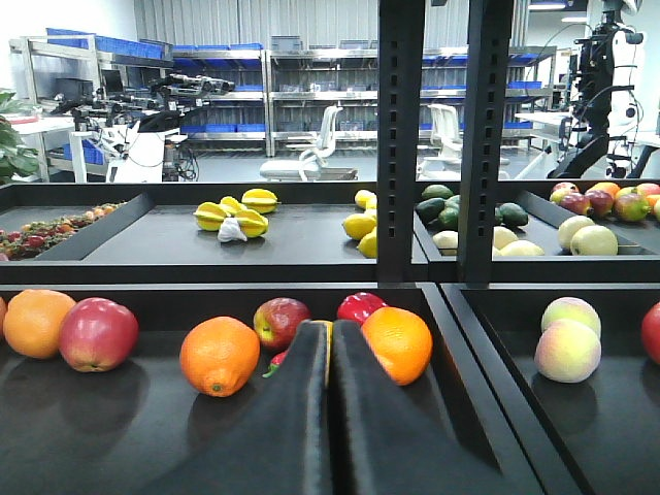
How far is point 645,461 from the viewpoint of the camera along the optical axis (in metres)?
0.504

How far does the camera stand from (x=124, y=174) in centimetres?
315.0

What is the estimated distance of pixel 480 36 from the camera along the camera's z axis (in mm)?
693

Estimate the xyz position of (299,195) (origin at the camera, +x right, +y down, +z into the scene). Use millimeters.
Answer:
(-98, -108, 1521)

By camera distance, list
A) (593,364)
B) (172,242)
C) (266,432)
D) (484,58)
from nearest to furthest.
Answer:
1. (266,432)
2. (593,364)
3. (484,58)
4. (172,242)

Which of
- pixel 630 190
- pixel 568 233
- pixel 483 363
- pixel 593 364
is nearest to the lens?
pixel 483 363

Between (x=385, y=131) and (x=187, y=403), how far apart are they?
439mm

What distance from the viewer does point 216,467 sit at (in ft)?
0.206

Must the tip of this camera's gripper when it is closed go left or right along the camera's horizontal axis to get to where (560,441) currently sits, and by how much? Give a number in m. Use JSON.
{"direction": "right", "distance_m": 0.207}

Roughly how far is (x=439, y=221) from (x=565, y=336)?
2.101 ft

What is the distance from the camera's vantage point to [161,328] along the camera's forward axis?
0.786 metres

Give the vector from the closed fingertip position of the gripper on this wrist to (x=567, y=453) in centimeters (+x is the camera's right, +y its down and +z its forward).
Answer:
(20.7, 16.6, 33.7)

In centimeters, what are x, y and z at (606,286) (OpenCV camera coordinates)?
(40.6, 8.1, 76.7)

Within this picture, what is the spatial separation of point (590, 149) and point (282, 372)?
2.506 metres

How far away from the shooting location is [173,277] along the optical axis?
0.870 meters

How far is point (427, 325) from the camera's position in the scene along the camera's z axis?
0.708 metres

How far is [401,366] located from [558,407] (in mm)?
183

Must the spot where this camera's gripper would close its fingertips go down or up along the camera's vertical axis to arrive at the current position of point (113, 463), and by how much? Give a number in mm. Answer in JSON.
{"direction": "down", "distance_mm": 199}

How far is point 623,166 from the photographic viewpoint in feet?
7.382

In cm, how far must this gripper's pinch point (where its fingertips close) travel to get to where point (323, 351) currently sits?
2.0

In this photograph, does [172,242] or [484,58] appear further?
[172,242]

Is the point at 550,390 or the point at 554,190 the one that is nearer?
the point at 550,390

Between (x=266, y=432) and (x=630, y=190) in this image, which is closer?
(x=266, y=432)

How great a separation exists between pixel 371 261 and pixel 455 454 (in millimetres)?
805

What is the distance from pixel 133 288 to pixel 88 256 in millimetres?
416

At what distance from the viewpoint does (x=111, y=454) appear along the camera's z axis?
0.523 metres

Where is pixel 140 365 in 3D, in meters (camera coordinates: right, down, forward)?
(-0.258, 0.180, 0.693)
